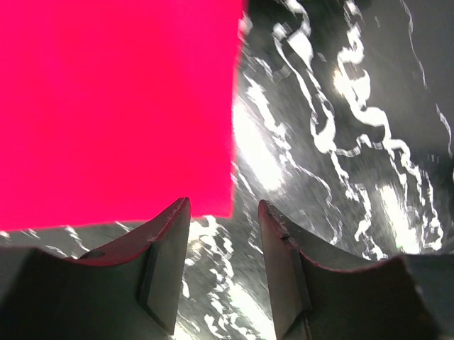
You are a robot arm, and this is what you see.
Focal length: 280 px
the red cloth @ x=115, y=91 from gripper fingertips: 10.1 cm
